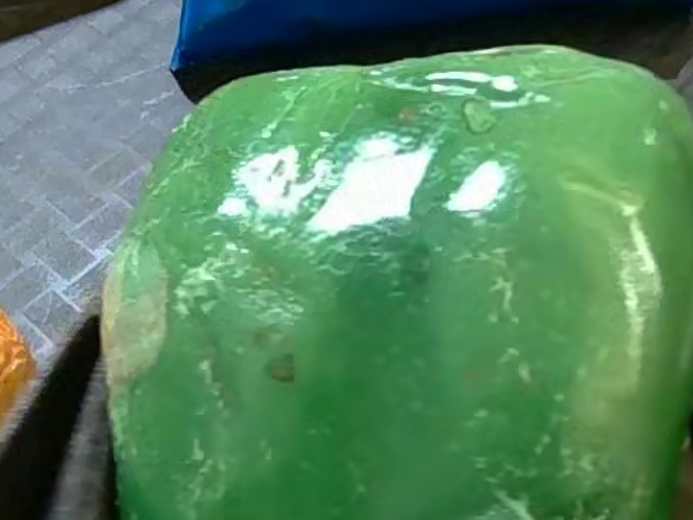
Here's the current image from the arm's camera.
Operator: Next: the surface at (104, 228) or the surface at (263, 418), which is closer to the camera?
Robot: the surface at (263, 418)
Operator: By how much does the camera's distance to the surface at (307, 42) exceed its distance to the pepper at pixel (411, 391)?
Robot: approx. 0.151 m
Operator: The surface at (212, 338) is how far from the camera?
Robot: approx. 0.079 m
Operator: How far into the scene is the surface at (376, 323), counting from the camera?
Robot: approx. 0.075 m
Operator: Compute the depth of the surface at (302, 479) in camera coordinates.
Robot: approx. 0.075 m
Operator: distance camera the surface at (196, 336)
Robot: approx. 0.080 m
Operator: Give an estimate of the distance between the surface at (307, 42) and the pepper at pixel (411, 391).
Robot: approx. 0.164 m
